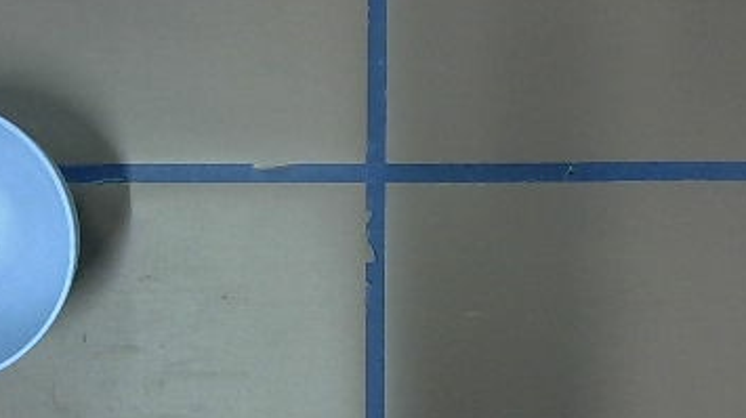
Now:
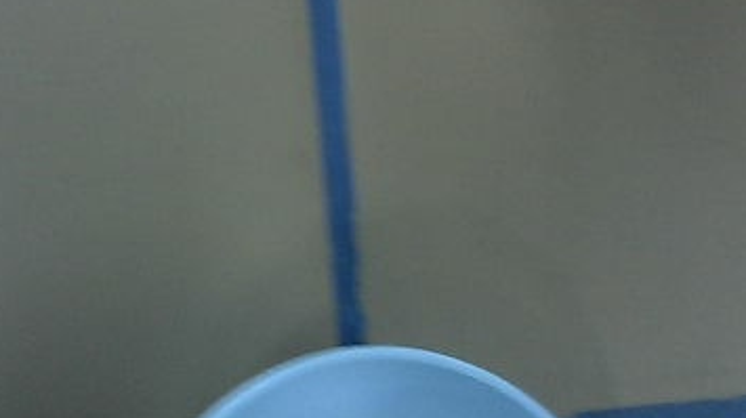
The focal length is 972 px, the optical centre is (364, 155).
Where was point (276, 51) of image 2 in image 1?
out of view
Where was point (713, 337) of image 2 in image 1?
out of view
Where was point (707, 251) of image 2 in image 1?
out of view
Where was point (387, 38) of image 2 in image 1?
out of view
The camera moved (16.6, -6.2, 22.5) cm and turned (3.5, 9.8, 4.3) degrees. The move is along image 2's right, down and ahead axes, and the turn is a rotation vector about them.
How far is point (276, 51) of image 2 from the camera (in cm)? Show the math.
In image 1: out of view, so can't triangulate
Depth ≈ 32.0 cm
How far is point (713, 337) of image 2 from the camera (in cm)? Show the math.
In image 1: out of view, so can't triangulate
Depth ≈ 33.8 cm
